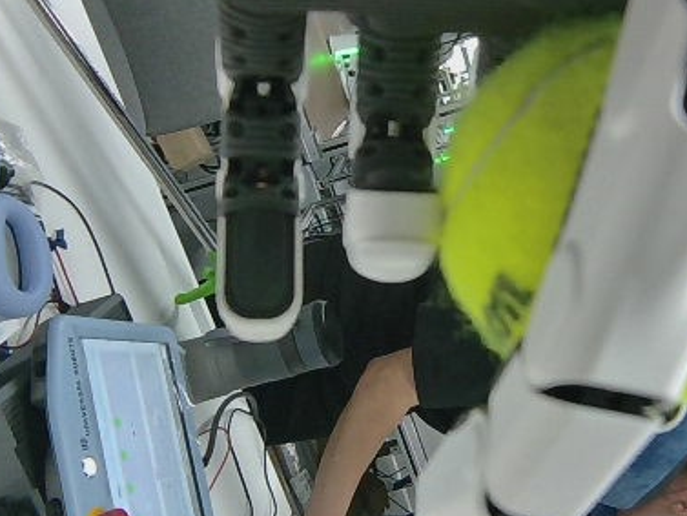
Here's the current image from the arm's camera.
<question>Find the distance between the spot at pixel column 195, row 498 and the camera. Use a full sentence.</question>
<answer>The distance between the lens and the spot at pixel column 195, row 498 is 0.854m.</answer>
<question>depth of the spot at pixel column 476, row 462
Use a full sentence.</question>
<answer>The distance from the camera to the spot at pixel column 476, row 462 is 0.117m.</answer>
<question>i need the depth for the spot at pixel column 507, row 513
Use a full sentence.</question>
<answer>The spot at pixel column 507, row 513 sits 0.112m from the camera.</answer>
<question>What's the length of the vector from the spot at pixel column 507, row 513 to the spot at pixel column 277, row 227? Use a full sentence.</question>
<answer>The direct distance between the spot at pixel column 507, row 513 and the spot at pixel column 277, row 227 works out to 0.080m.</answer>
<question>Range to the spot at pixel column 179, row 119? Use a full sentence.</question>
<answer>From the lens, the spot at pixel column 179, row 119 is about 1.560m away.</answer>
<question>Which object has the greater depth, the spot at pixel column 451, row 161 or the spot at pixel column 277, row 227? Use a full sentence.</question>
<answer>Between the spot at pixel column 451, row 161 and the spot at pixel column 277, row 227, the object deeper in the scene is the spot at pixel column 277, row 227.</answer>
